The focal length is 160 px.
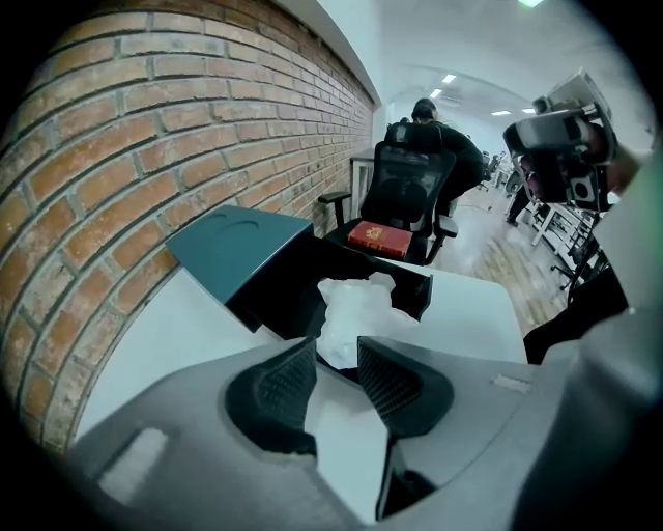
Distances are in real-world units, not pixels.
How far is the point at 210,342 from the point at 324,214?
0.882m

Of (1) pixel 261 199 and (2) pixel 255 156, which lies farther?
(1) pixel 261 199

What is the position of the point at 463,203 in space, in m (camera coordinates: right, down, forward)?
(2.555, -1.171, 2.474)

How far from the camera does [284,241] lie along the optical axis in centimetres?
18.1

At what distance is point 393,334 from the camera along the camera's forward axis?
0.140 metres

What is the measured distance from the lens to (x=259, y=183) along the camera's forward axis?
411mm

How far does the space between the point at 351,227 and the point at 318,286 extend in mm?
715

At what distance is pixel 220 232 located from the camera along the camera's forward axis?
208mm

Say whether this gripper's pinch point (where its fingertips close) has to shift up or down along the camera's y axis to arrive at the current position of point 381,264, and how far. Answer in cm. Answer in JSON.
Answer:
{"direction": "up", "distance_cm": 5.1}

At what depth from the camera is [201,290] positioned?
21.0 centimetres

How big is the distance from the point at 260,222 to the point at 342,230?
64.8cm

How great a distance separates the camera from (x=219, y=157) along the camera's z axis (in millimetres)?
268

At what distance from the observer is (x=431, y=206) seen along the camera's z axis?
0.832 metres

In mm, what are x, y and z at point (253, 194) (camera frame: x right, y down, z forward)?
(-234, -198, 402)

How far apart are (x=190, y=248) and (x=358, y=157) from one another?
138.1cm

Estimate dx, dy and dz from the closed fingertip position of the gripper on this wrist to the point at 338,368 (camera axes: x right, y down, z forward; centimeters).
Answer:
(-0.5, 3.0, -0.1)

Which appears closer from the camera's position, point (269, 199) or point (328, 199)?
point (269, 199)

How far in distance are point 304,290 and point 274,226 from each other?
100 millimetres

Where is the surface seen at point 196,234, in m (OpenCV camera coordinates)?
(-0.232, -0.047, 0.211)

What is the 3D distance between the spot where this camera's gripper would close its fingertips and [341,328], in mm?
22

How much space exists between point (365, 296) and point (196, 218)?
0.367 m

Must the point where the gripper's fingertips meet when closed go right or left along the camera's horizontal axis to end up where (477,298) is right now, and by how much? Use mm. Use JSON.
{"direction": "right", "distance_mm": 206}

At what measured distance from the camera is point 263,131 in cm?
35.6

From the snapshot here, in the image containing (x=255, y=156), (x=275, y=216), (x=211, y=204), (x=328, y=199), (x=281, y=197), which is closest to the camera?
(x=275, y=216)

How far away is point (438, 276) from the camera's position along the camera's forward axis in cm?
21.9

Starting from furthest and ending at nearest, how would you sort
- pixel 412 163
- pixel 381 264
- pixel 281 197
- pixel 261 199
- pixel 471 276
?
pixel 471 276 > pixel 412 163 > pixel 281 197 > pixel 261 199 > pixel 381 264

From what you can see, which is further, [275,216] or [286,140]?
[286,140]
